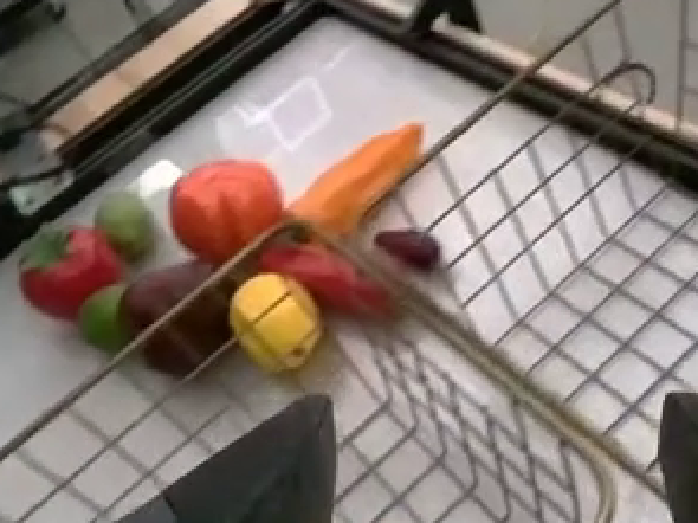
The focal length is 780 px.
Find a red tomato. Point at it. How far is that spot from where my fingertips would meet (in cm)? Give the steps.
Where the fingertips would meet: at (504, 433), depth: about 10.9 cm
Red tomato: at (69, 261), depth: about 54.8 cm
Ahead = object depth - fingertip depth = 54.8 - 10.9 = 43.9 cm
Right of the fingertips: about -26.5 cm
Down from the fingertips: about -4.6 cm
Total distance = sqrt(ahead^2 + right^2 + down^2) = sqrt(43.9^2 + (-26.5)^2 + (-4.6)^2) = 51.5 cm
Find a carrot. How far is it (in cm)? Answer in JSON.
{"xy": [341, 185], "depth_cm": 53.7}
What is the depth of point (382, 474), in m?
0.424
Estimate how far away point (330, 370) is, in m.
0.477
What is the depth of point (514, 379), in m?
0.284
